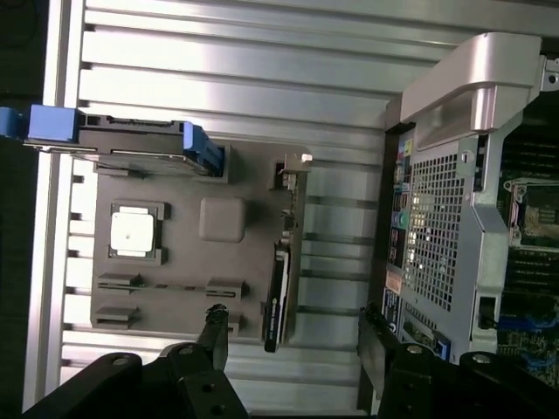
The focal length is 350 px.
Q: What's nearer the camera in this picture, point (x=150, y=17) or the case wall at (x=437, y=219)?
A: the case wall at (x=437, y=219)
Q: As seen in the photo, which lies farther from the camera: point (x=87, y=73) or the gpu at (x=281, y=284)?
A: point (x=87, y=73)
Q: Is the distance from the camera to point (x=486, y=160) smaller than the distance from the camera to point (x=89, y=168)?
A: yes
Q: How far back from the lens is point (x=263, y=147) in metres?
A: 0.361 meters
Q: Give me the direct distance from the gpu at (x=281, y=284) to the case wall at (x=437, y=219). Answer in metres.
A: 0.134 meters
